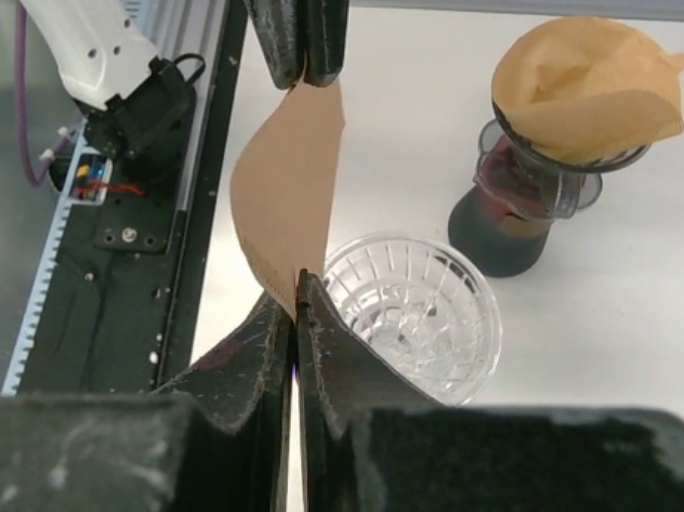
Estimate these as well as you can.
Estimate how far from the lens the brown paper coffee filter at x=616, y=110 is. ~34.1 cm
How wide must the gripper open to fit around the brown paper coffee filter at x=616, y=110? ~10.7 cm
